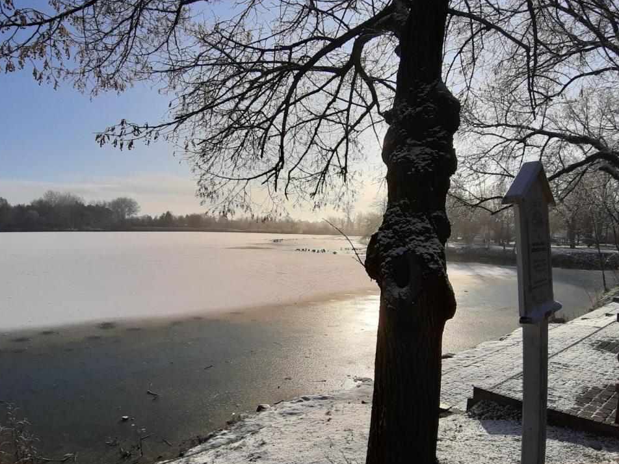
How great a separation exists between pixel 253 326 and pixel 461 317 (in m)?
6.81

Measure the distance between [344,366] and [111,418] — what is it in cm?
466

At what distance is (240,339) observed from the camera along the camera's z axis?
12.0 metres

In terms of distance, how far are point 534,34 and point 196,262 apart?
2602 cm

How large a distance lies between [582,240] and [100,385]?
167 ft

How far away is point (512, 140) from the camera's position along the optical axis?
417 inches

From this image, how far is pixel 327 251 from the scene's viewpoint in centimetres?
4699

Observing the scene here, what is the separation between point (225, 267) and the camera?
89.2ft

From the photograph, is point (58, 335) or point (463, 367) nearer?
point (463, 367)

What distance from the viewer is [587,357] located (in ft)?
24.2

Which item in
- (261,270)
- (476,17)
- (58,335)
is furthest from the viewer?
(261,270)

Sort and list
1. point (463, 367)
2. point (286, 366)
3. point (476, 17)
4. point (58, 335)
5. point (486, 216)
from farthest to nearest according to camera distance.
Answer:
point (486, 216) > point (58, 335) > point (286, 366) > point (463, 367) > point (476, 17)

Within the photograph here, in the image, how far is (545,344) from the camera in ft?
9.19

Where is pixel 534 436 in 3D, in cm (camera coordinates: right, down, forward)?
(129, 118, 282)

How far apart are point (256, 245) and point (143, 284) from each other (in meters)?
29.3

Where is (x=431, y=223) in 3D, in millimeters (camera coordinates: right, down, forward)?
(850, -55, 3454)

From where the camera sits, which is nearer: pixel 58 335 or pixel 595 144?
pixel 595 144

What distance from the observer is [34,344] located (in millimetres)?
11303

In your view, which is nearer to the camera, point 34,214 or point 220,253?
point 220,253

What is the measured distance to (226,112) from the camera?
18.8 ft

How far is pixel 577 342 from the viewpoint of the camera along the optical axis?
8488 millimetres

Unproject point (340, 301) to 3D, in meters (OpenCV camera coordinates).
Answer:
(1.13, 2.57, 18.13)

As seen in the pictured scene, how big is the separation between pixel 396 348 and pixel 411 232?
0.80m
